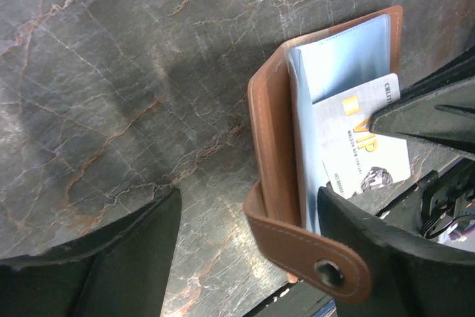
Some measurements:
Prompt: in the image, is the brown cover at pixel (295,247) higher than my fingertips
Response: no

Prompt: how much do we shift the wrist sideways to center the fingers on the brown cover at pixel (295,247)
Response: 1.5 centimetres to the right

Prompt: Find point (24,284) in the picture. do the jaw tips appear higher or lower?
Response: higher

